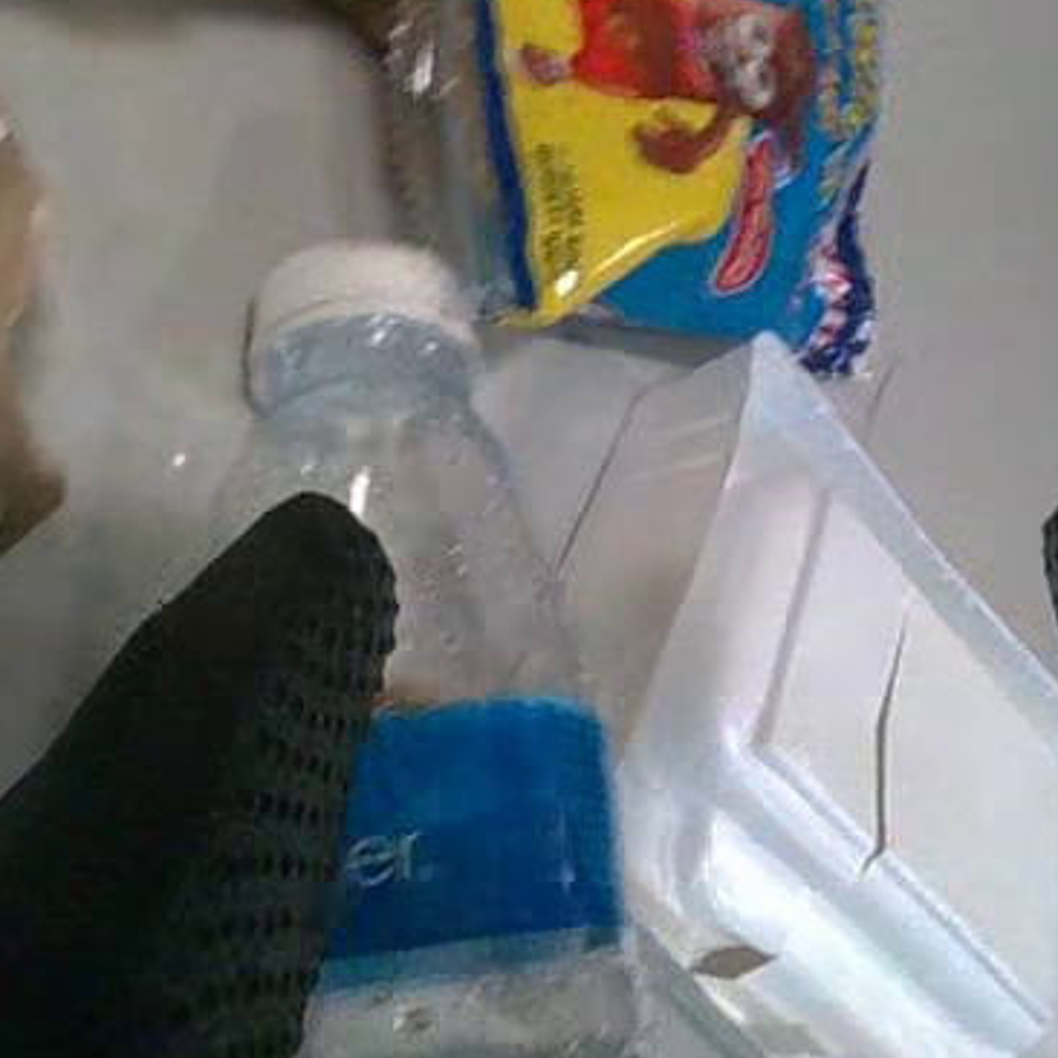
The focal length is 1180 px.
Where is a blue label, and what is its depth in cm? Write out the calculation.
Pixel: (481, 805)
Opposite edges: (446, 709), (474, 970)
Size in pixels = √((474 - 446)² + (970 - 709)²) = 262 px
Physical size ≈ 2.5 cm
Distance = focal length · physical size / size in pixels = 1180 · 2.5 / 262 = 11.3 cm
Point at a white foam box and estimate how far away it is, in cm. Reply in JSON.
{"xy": [871, 799], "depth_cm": 19.2}
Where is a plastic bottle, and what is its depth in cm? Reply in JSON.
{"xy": [472, 1007], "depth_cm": 11.4}
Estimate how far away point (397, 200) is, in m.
0.18
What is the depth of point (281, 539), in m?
0.09
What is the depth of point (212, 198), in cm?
15.9
